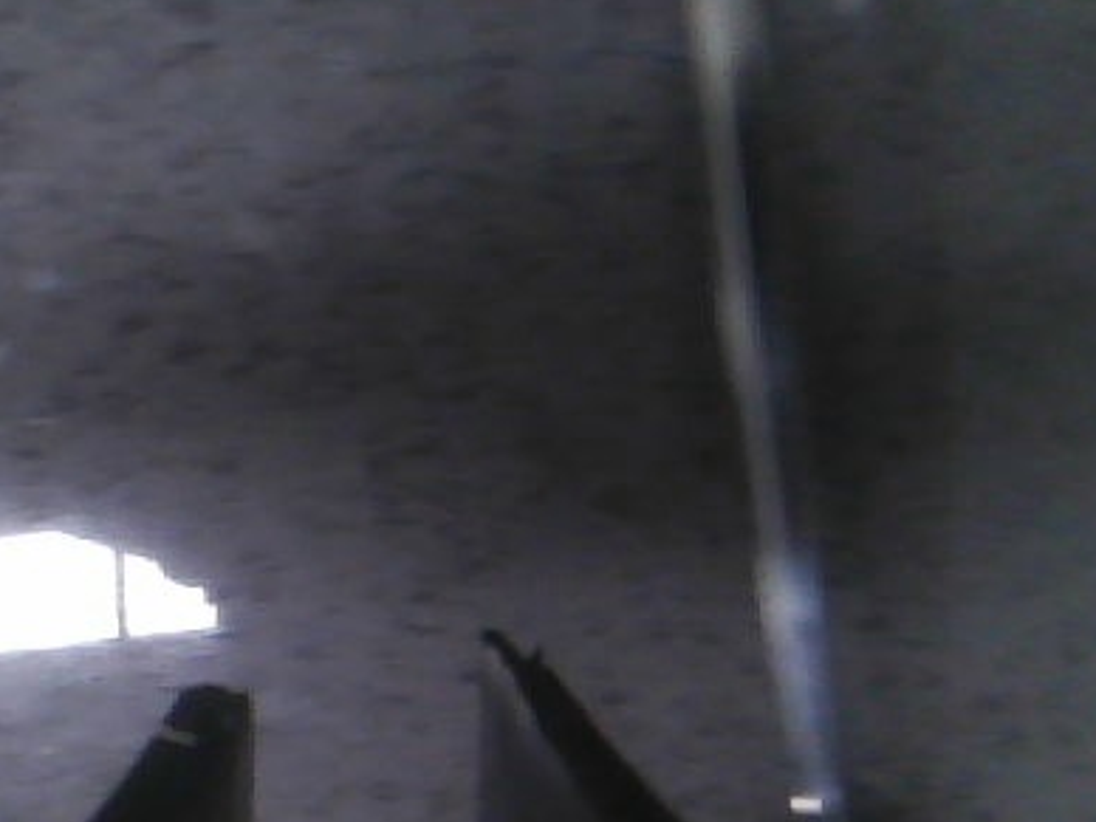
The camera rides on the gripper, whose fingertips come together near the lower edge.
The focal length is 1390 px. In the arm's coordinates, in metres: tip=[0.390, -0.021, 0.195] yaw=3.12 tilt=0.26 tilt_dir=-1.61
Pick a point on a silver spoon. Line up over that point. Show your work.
Silver spoon: pixel (772, 498)
Going straight down, the gripper lands at: (374, 570)
Gap right in the image ≈ 0.058 m
Gap up in the image ≈ 0.009 m
Image right, in the arm's axes = (cos(yaw), sin(yaw)) = (cos(3.12), sin(3.12)) = (-1.000, 0.022)
Image up, in the arm's axes = (-sin(yaw), cos(yaw)) = (-0.022, -1.000)
Move = gap right * image right + gap up * image up = 0.058 * (-1.000, 0.022) + 0.009 * (-0.022, -1.000) = (-0.058, -0.008) m
Goal = tip + move = (0.390, -0.021) + (-0.058, -0.008) = (0.332, -0.029) m
Length of the move = sqrt((-0.058)^2 + (-0.008)^2) = 0.059 m
Lined up before moving (within 0.02 m)? 0.059 >= 0.02, so no
